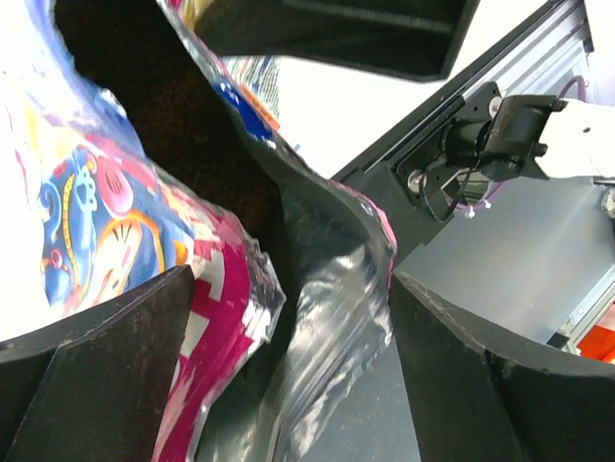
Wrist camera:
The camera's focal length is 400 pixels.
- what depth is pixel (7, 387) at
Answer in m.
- 0.058 m
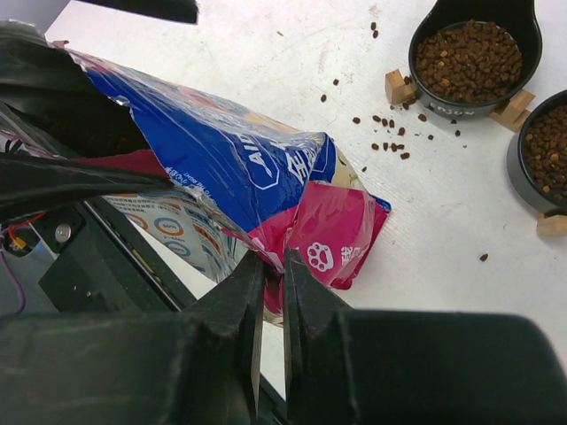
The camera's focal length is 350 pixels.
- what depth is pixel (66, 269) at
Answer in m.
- 0.524 m
